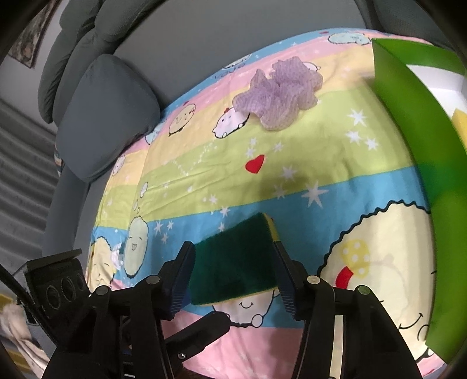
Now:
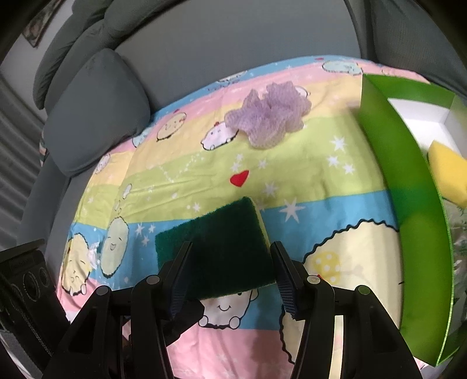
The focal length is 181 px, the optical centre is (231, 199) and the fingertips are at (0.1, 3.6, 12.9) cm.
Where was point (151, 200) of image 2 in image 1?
[168, 196]
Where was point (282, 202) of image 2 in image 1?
[302, 186]
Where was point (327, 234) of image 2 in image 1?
[354, 219]
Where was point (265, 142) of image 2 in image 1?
[278, 122]
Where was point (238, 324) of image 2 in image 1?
[261, 322]
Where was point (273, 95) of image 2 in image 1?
[280, 72]
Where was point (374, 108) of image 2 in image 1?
[390, 75]
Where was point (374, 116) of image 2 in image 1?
[390, 84]
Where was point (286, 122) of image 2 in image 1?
[298, 99]
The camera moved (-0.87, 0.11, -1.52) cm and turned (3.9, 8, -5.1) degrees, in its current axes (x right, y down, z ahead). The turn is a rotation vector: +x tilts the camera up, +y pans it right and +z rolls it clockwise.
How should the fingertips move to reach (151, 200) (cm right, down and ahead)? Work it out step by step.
Match in image 1: (168, 196)
Lens distortion: too large to triangulate
Depth: about 27.9 cm
Right of the camera: about -13.3 cm
Down from the camera: about 0.2 cm
From the fingertips = (right, down, depth) - fingertips = (-13.3, 0.2, 27.9) - (0.1, 3.6, 12.9) = (-13.4, -3.4, 15.0) cm
Between the fingers? no
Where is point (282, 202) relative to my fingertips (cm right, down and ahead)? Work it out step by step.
Match in image 1: (302, 186)
Lens distortion: small
Without the rotation = (302, 186) rotated by (-3.9, -8, 5.1) degrees = (274, 204)
Shift in x = 274 - 282 = -8 px, too small to triangulate
Depth: about 18.4 cm
Right of the camera = (x - centre x) * depth / focal length = (282 - 231) * 18.4 / 181 = 5.2 cm
Down from the camera = (y - centre y) * depth / focal length = (202 - 199) * 18.4 / 181 = 0.3 cm
From the fingertips = (right, down, depth) - fingertips = (5.2, 0.3, 18.4) - (0.1, 3.6, 12.9) = (5.1, -3.3, 5.5) cm
Between the fingers? no
